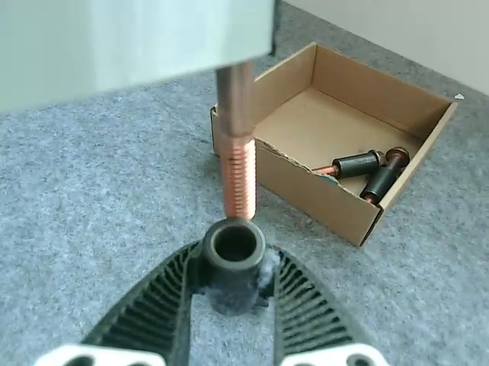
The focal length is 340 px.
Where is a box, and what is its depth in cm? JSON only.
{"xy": [325, 107], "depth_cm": 36.1}
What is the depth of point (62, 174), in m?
0.286
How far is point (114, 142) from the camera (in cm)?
31.4
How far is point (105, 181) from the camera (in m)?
0.283
